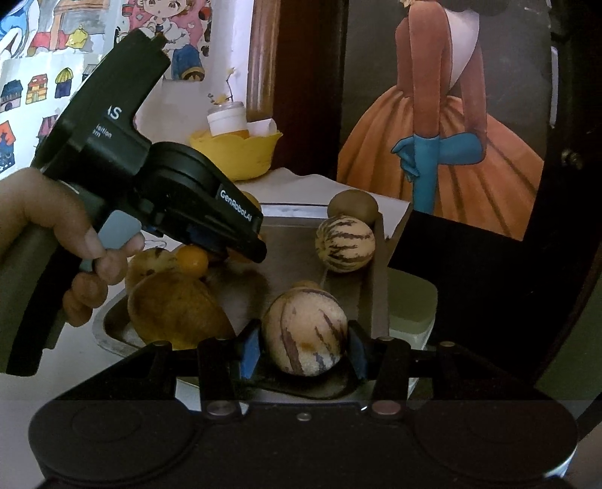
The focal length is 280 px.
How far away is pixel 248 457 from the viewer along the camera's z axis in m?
0.041

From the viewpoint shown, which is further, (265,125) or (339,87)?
(339,87)

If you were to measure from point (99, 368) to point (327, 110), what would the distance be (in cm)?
82.1

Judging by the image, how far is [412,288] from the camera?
0.724m

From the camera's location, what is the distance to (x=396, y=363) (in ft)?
0.253

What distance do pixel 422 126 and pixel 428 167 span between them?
0.380 ft

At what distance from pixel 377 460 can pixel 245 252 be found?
0.598ft

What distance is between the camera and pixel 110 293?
21.1 cm

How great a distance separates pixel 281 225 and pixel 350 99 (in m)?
0.561

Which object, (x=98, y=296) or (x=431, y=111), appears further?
(x=431, y=111)

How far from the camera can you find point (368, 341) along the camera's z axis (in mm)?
104

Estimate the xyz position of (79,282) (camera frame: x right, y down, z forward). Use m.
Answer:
(-0.108, 0.011, 0.103)

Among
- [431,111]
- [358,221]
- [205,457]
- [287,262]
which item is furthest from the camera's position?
[431,111]

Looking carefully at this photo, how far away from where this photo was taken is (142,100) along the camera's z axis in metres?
0.102

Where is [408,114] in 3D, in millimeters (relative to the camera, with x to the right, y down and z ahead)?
(279, -393, 651)

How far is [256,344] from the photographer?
0.392ft

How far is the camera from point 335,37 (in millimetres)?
628

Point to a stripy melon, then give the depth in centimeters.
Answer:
(305, 333), 12.0 centimeters
